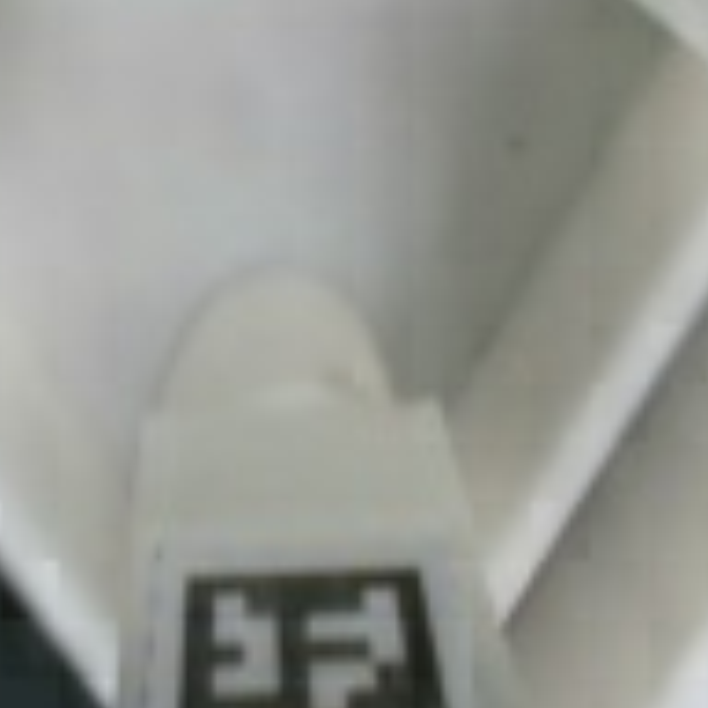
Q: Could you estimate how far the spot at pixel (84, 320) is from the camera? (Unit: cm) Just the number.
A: 14.5
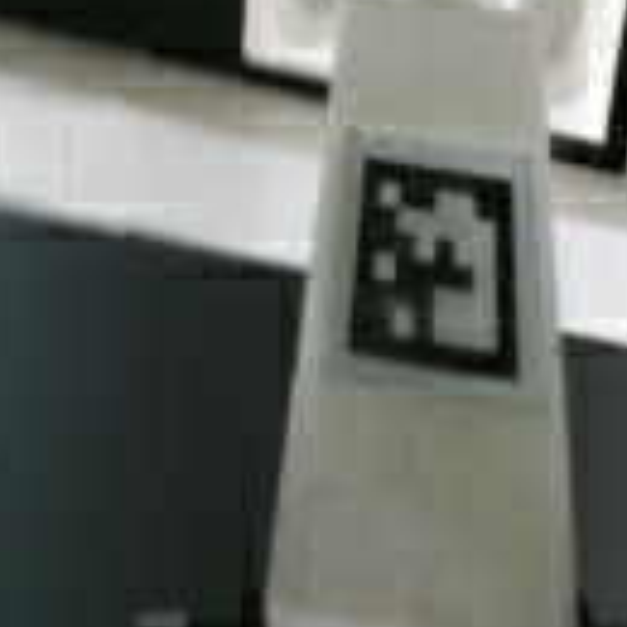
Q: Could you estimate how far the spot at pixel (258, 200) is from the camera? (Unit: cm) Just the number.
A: 21.6
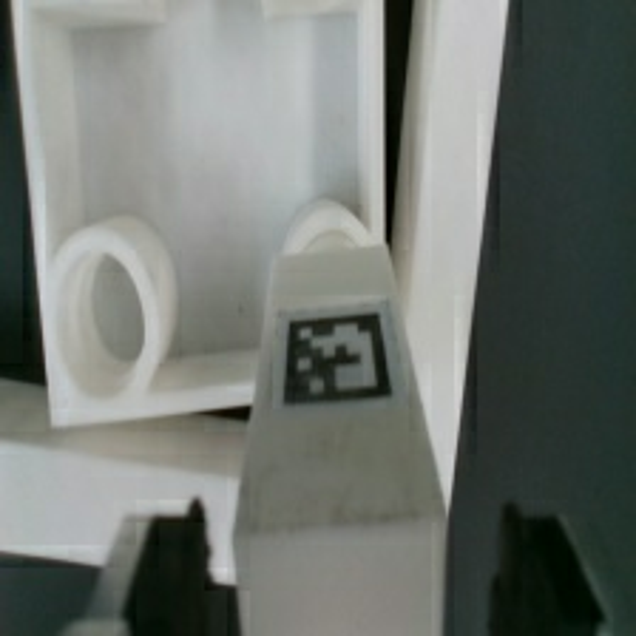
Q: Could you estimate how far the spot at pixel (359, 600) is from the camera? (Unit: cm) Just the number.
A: 6.8
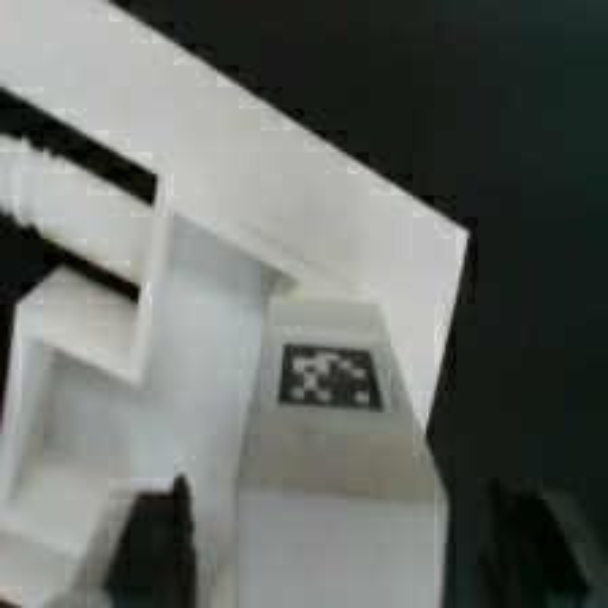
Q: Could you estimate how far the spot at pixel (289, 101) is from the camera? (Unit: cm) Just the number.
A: 15.1
